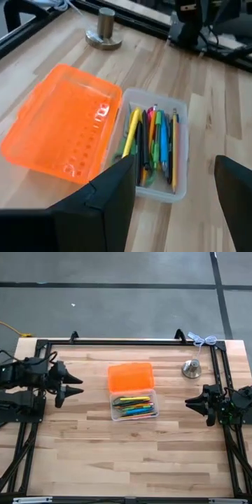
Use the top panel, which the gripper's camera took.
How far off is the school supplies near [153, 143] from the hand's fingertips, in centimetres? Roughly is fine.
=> 30 centimetres
